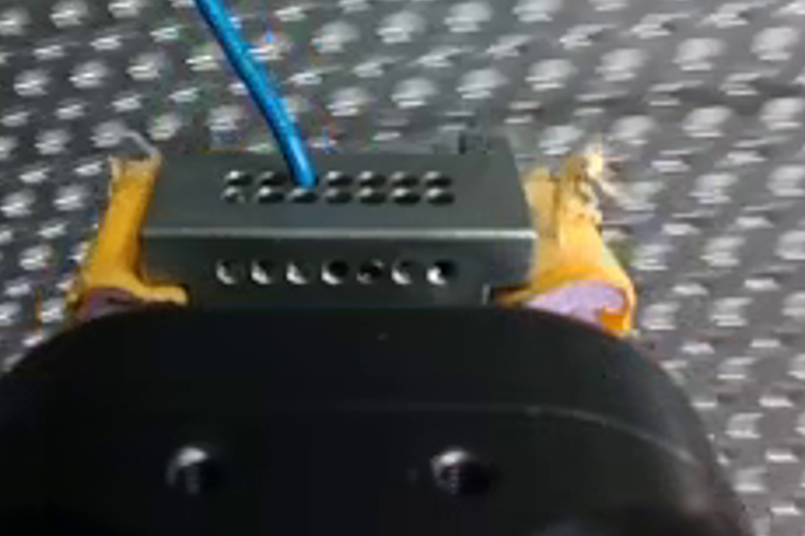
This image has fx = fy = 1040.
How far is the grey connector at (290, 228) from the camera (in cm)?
11.5
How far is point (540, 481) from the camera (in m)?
0.071
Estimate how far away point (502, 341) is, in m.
0.083
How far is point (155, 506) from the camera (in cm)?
7.0
